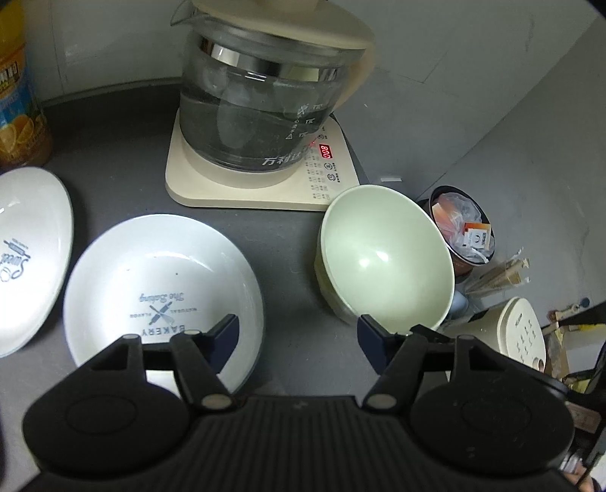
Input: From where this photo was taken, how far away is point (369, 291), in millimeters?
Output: The camera is 297 mm from point (369, 291).
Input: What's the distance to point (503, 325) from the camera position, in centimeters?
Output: 38.4 cm.
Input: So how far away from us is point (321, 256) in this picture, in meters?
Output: Approximately 0.220 m.
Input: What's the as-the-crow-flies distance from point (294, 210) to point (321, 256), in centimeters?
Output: Roughly 11.3 cm in a straight line.
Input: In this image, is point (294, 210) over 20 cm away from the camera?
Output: Yes
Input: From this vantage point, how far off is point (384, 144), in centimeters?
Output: Estimated at 59.1 cm.
